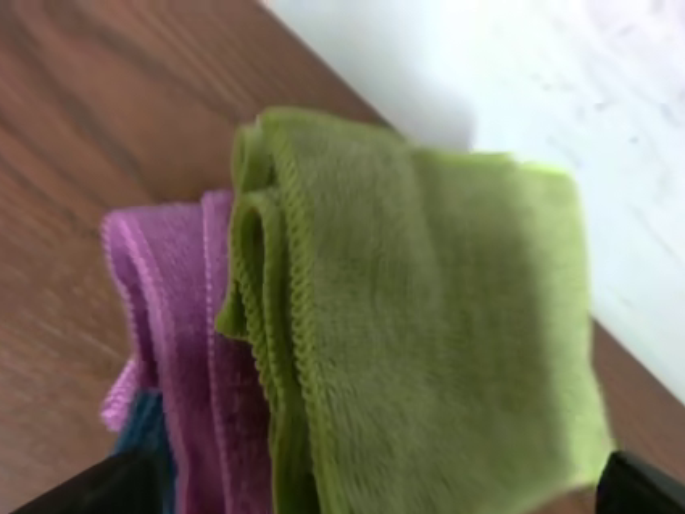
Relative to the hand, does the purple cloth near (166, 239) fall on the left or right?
Left, that's it.
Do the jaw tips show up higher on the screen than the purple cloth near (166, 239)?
No.
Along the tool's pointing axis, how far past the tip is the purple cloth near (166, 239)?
7.5 centimetres along the approach axis.
